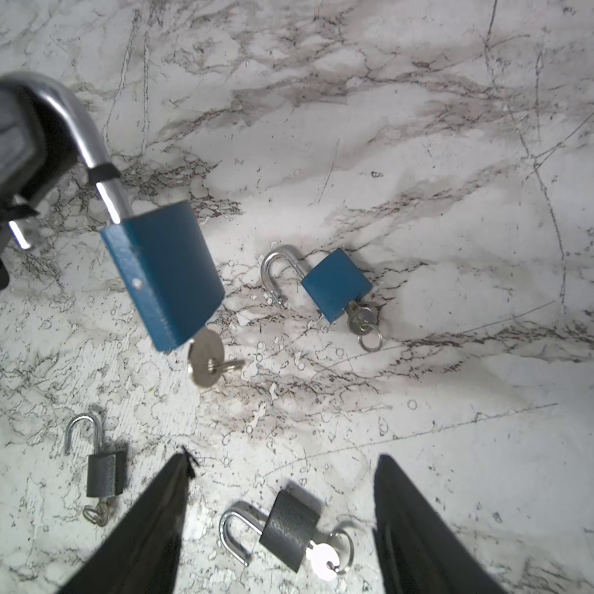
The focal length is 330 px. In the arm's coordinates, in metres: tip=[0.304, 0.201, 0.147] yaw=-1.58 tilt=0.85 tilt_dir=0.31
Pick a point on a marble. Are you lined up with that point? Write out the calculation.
Marble: at (527, 155)
Where the gripper would land if lowered vertically: (349, 434)
Error right in the picture ~ 0.129 m
Error up in the picture ~ 0.162 m
Picture right, in the arm's axes = (cos(yaw), sin(yaw)) = (cos(-1.58), sin(-1.58)) = (-0.009, -1.000)
Picture up, in the arm's axes = (-sin(yaw), cos(yaw)) = (1.000, -0.009)
Move = error right * picture right + error up * picture up = 0.129 * (-0.009, -1.000) + 0.162 * (1.000, -0.009) = (0.161, -0.130) m
Goal = tip + move = (0.304, 0.201) + (0.161, -0.130) = (0.465, 0.071) m
Length of the move = sqrt(0.161**2 + (-0.130)**2) = 0.207 m
Lined up (within 0.02 m)? 0.207 >= 0.02, so no
